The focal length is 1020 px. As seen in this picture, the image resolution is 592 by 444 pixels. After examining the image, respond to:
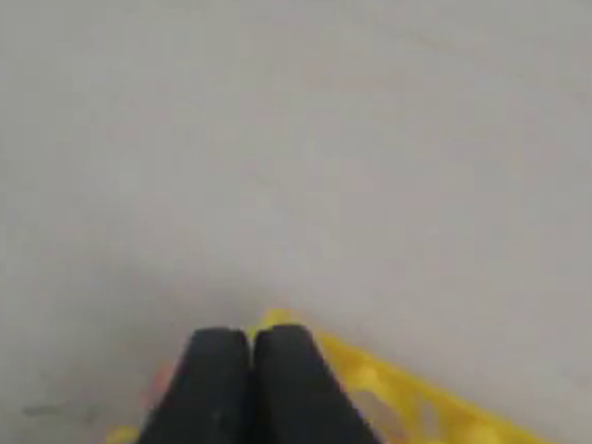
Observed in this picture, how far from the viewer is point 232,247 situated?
0.48 meters

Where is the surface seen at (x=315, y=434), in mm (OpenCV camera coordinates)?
(2, 19, 93)

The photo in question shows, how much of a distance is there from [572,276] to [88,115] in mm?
296

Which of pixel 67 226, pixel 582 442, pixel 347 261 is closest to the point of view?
pixel 582 442

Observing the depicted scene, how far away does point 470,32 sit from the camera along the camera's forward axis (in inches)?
20.40

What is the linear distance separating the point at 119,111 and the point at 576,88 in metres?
0.25

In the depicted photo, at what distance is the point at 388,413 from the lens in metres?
0.37

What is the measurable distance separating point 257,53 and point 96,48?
0.12 meters

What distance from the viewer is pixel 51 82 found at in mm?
617

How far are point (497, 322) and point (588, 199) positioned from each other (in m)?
0.07

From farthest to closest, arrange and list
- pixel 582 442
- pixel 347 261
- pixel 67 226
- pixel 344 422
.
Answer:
pixel 67 226 > pixel 347 261 > pixel 582 442 > pixel 344 422

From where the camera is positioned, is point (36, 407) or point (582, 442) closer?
point (582, 442)

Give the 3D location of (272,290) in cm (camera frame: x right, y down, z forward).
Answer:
(-1.1, 3.0, 45.3)

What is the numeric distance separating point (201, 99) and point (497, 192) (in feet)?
0.61

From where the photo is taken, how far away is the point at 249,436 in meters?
0.10

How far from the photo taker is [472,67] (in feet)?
1.65

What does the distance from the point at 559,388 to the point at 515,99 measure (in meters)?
0.15

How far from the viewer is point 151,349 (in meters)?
0.46

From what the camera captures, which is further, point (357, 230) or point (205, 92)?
point (205, 92)

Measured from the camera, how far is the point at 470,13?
526 millimetres

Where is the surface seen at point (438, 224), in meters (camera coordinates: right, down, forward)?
(0.061, 0.001, 0.445)

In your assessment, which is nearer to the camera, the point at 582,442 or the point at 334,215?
the point at 582,442

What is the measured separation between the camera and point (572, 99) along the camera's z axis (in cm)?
46.6
